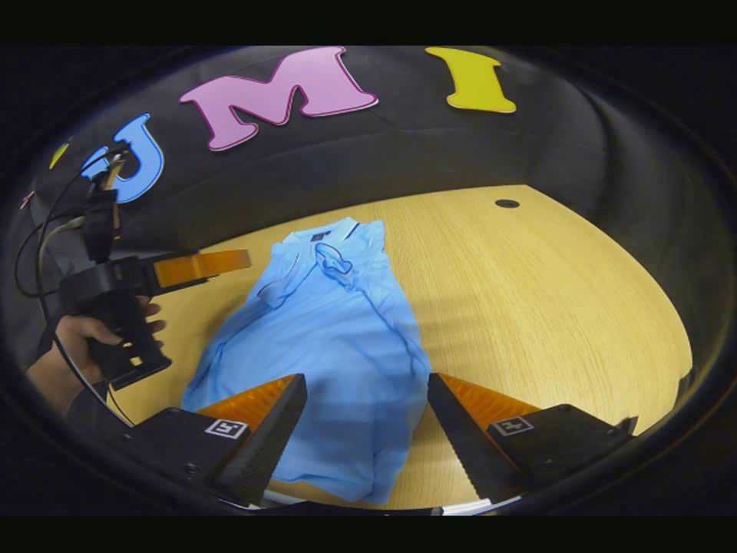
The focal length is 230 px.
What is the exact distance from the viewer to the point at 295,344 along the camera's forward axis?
0.28 metres

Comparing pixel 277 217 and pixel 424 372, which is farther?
pixel 277 217

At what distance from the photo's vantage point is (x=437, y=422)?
168mm

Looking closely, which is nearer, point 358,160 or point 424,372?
point 424,372

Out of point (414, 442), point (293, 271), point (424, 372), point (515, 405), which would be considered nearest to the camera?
point (515, 405)

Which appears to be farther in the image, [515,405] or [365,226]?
[365,226]

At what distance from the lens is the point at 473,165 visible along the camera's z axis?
483 millimetres

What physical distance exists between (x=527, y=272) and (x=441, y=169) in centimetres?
38.4

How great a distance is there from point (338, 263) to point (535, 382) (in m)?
0.34

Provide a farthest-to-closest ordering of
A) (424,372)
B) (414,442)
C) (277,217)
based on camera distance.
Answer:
1. (277,217)
2. (424,372)
3. (414,442)

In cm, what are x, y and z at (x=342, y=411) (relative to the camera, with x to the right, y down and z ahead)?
(-2.6, 15.5, 19.8)

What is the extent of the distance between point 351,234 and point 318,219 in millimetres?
187

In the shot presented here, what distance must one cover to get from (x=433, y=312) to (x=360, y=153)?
17.34 inches

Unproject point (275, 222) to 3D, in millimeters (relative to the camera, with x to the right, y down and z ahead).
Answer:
(-282, -193, 652)

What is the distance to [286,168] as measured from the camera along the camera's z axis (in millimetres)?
486

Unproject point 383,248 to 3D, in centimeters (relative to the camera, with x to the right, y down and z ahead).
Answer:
(2.6, -5.6, 40.7)

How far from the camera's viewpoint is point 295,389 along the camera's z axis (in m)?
0.12

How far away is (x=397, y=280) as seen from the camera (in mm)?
337

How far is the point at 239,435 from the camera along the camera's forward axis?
55mm

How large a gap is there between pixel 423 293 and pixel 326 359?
6.21 inches

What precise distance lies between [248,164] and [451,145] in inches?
19.37

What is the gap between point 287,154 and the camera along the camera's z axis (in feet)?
1.47

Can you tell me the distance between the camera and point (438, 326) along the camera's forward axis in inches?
10.10
